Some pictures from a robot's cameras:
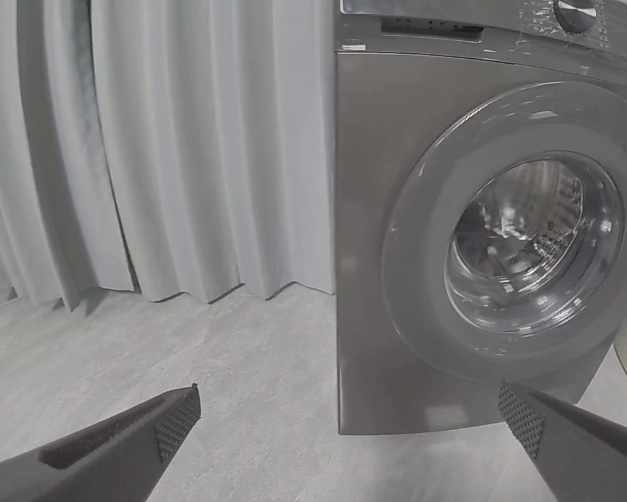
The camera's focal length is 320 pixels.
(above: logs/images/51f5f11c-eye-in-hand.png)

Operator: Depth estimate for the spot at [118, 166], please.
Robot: 88.4 cm
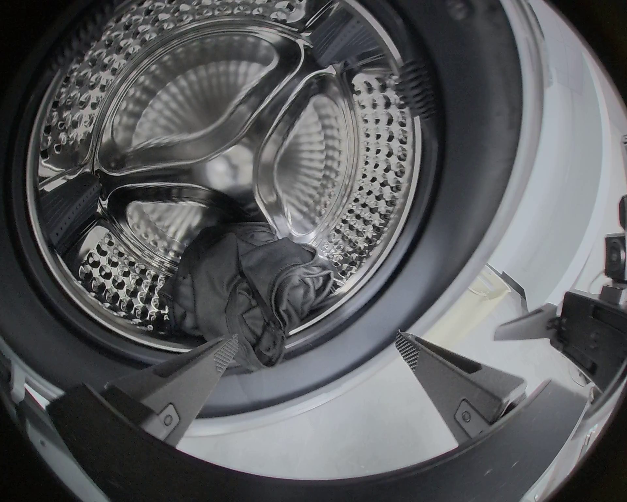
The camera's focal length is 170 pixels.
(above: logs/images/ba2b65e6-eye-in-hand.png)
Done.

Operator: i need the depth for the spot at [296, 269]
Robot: 20.6 cm
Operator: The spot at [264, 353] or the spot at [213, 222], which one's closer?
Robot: the spot at [264, 353]
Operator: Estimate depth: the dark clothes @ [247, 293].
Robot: 18.7 cm
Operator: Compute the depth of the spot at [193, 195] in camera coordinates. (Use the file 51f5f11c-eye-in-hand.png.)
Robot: 94.4 cm
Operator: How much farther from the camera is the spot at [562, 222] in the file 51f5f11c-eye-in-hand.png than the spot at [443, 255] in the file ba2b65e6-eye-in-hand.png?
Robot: 38.3 cm
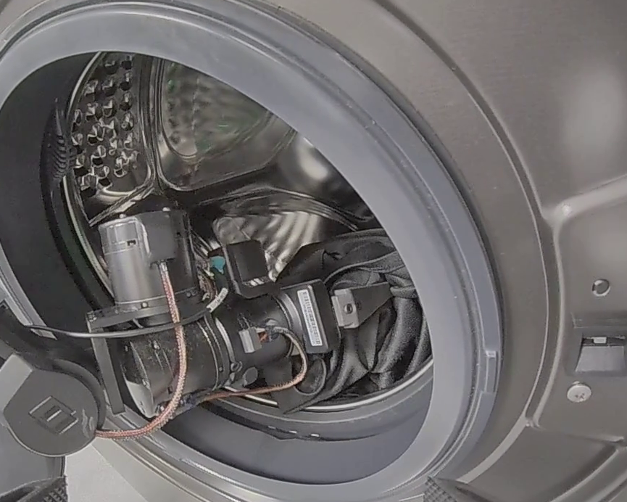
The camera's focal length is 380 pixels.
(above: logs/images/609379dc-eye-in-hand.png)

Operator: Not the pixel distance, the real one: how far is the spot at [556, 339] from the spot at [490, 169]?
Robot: 6.0 cm
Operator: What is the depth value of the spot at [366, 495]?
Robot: 19.7 cm
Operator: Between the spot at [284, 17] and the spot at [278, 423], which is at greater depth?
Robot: the spot at [278, 423]
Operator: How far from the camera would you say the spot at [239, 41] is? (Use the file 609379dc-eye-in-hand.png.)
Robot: 9.6 cm
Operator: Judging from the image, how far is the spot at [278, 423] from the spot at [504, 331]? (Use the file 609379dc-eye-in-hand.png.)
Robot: 23.7 cm
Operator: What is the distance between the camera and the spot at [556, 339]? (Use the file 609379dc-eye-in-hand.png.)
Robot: 11.2 cm
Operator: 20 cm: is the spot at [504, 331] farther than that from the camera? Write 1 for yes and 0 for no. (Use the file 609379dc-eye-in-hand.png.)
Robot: 0
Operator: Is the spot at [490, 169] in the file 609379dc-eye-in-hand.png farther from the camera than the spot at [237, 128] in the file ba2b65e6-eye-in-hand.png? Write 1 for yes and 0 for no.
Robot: 0
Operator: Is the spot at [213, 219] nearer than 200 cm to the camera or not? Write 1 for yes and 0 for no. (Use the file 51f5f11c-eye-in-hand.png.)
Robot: 1
